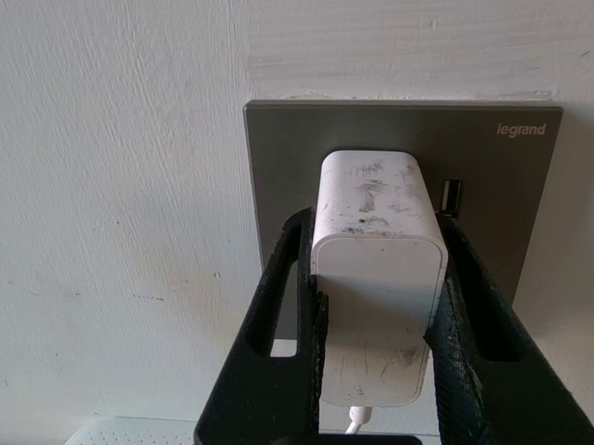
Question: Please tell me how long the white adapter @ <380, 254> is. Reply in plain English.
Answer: In real life, the white adapter @ <380, 254> is about 7.2 cm long.

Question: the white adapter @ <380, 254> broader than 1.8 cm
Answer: Yes.

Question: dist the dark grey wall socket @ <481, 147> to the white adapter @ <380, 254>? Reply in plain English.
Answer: The white adapter @ <380, 254> lies at a distance from the dark grey wall socket @ <481, 147> of about 5.4 cm.

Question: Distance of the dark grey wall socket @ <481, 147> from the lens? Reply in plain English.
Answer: The z-distance from the camera to the dark grey wall socket @ <481, 147> is 12.9 cm.

